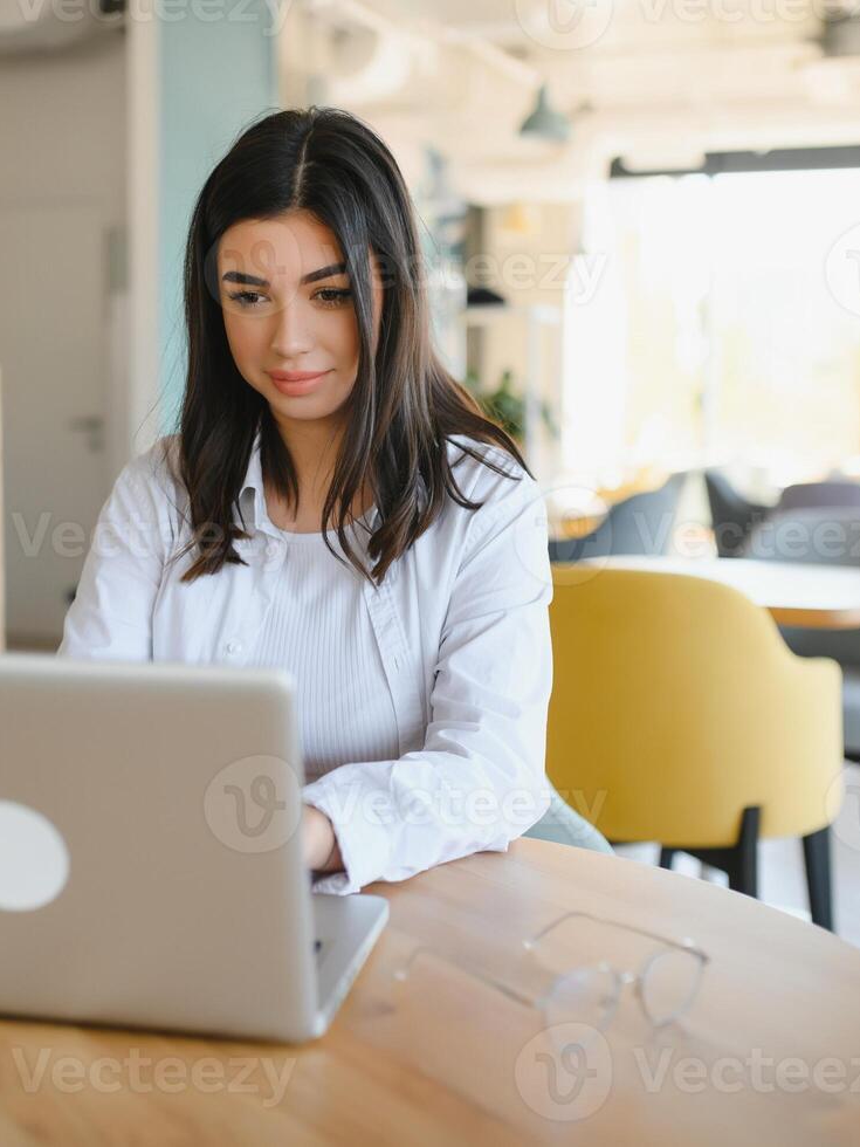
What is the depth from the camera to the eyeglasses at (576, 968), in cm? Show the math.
Opposite edges: (418, 946), (682, 1018)
Actual size across the view ≈ 19.4 cm
Size in the image = √((682 - 418)² + (1018 - 946)²) = 274 px
Focal length ≈ 1390 px
Depth = focal length · actual size / size in the image = 1390 · 19.4 / 274 = 98.4 cm
